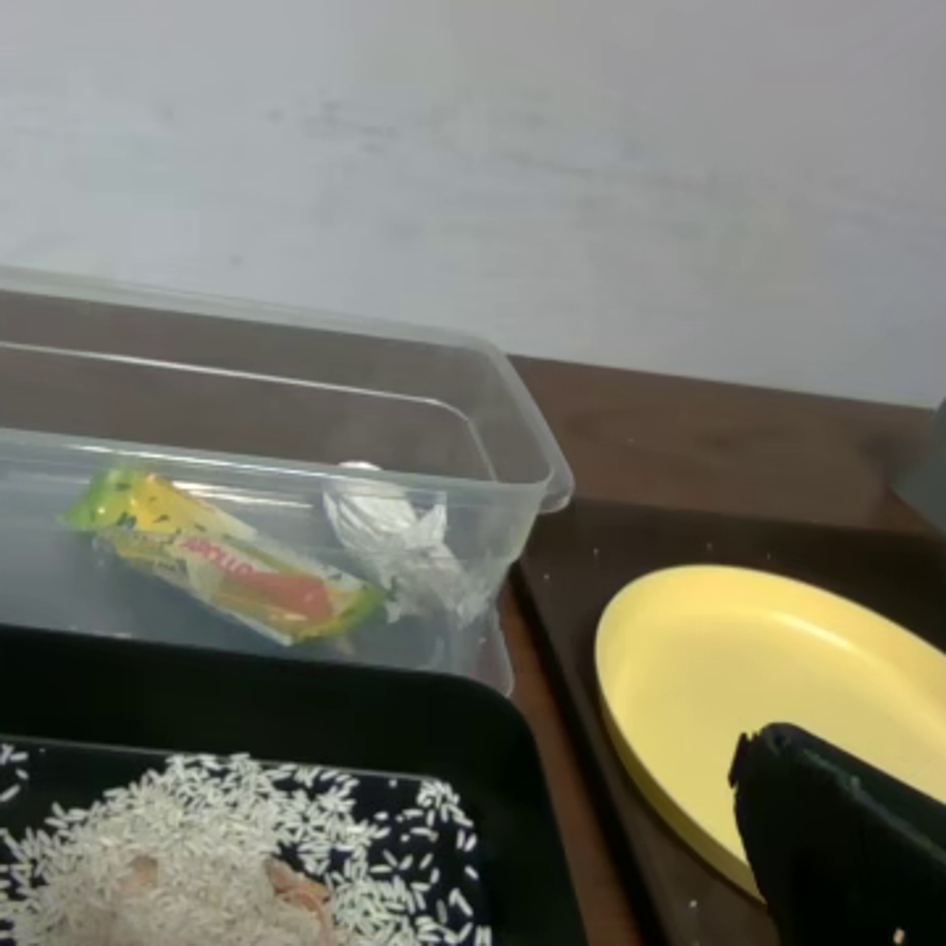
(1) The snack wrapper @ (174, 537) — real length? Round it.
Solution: 10 cm
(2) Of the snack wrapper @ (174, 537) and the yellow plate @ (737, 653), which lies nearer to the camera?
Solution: the snack wrapper
